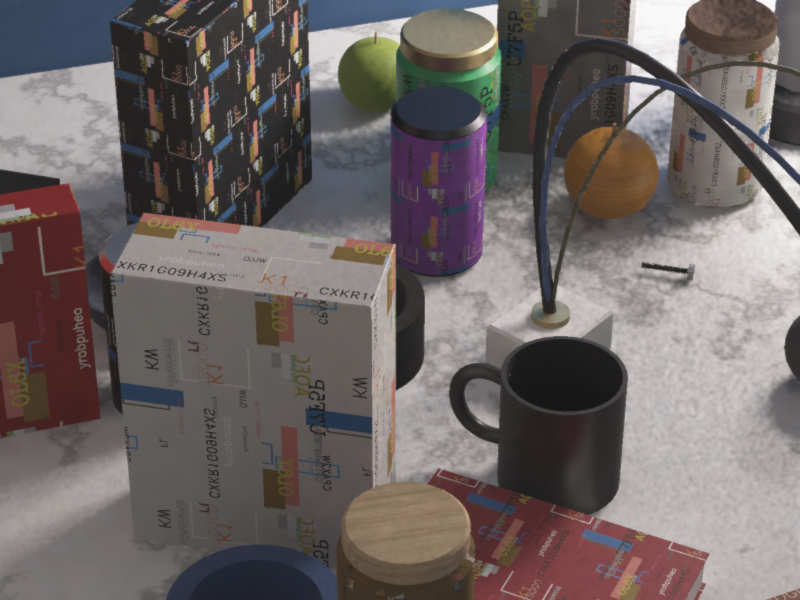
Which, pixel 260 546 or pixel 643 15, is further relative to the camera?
pixel 643 15

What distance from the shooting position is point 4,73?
1.81 metres

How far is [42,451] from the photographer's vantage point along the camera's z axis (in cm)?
143.5

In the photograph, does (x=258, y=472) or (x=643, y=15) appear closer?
(x=258, y=472)

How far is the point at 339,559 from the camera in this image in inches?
46.49

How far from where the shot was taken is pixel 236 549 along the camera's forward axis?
129.2 centimetres

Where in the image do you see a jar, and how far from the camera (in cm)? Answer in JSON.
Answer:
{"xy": [730, 88], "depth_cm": 158.9}

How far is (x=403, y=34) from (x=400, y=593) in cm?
56.4

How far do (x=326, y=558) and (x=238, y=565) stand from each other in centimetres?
7.7

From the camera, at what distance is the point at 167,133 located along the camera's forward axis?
4.967 ft

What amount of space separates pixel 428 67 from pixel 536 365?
0.946 ft

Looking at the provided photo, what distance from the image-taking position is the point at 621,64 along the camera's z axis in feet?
5.42

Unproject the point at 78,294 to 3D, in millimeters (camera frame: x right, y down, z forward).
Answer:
(-200, -3, 1398)

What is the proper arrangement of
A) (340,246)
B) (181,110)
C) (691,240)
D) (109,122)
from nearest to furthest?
(340,246), (181,110), (691,240), (109,122)

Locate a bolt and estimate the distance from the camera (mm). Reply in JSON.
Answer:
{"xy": [671, 269], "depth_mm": 1584}

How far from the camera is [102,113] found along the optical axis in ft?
5.78

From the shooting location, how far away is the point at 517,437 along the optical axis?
136.2 cm

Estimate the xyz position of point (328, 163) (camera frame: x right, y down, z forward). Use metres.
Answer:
(-0.054, -0.104, 1.705)

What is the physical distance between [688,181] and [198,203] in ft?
1.20
